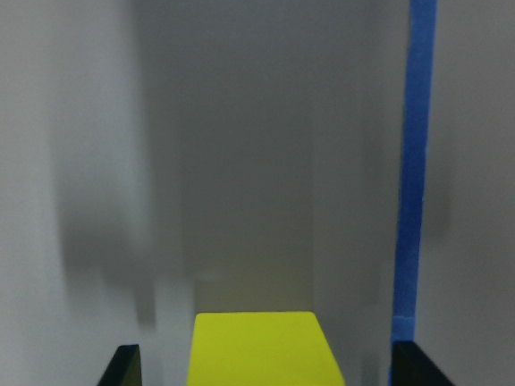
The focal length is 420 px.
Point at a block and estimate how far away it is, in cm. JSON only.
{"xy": [259, 363], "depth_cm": 14.1}
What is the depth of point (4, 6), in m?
0.147
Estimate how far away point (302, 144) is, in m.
0.162
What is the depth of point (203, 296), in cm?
17.6
